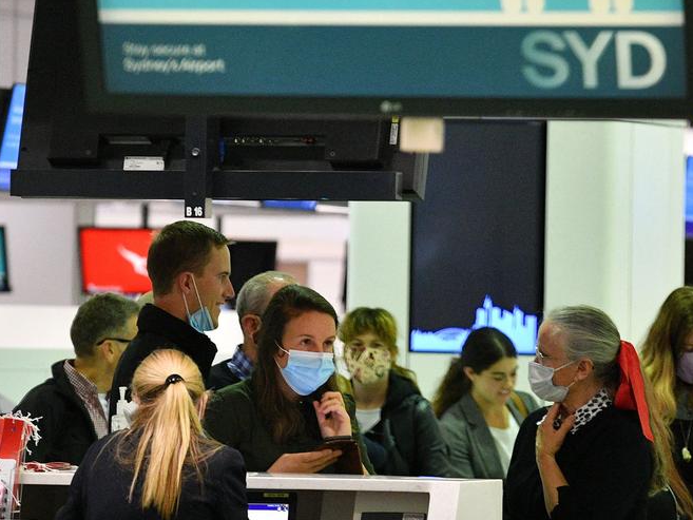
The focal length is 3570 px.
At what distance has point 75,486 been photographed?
792 cm

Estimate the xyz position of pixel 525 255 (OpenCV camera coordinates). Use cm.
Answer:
(90, -2, 1803)

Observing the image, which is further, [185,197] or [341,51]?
[185,197]

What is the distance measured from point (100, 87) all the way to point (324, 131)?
3.08m

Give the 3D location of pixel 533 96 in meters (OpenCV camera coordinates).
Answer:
(0.32, -0.28, 6.20)

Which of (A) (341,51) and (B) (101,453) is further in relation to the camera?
(B) (101,453)

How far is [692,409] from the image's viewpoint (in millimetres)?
10491

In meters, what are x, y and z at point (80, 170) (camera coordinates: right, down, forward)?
(-0.73, -0.25, 9.85)

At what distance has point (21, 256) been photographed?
117ft

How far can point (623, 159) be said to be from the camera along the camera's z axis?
18213 millimetres

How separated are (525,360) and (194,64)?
11547mm

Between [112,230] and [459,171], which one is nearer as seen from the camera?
[459,171]

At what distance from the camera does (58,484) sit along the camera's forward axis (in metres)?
8.98

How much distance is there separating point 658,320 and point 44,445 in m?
1.85

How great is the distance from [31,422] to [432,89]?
306cm

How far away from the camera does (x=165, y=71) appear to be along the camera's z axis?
251 inches

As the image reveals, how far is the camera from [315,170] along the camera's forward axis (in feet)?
31.1

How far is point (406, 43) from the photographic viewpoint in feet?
20.6

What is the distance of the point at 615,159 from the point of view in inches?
713

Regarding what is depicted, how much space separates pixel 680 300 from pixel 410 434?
255 cm

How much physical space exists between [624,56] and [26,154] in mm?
4016

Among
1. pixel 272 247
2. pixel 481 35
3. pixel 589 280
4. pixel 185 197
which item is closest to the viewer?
pixel 481 35

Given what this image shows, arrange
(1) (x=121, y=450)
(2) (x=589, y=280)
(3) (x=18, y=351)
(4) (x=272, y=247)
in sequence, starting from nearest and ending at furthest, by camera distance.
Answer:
1. (1) (x=121, y=450)
2. (2) (x=589, y=280)
3. (3) (x=18, y=351)
4. (4) (x=272, y=247)
